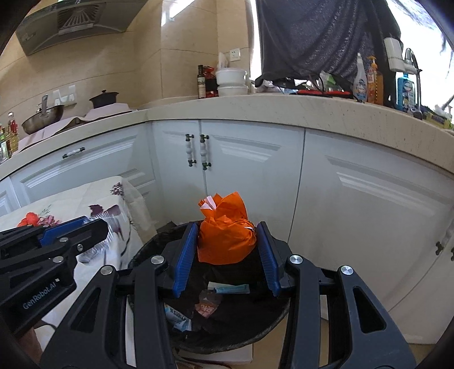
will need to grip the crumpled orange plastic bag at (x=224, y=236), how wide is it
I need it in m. 0.04m
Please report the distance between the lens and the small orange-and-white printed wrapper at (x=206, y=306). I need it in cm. 30cm
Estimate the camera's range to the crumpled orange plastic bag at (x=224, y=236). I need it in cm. 10cm
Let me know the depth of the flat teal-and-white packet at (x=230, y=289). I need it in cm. 33cm
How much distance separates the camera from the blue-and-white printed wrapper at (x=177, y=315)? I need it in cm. 24cm
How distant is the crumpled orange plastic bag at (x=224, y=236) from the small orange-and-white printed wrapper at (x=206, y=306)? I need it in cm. 30cm
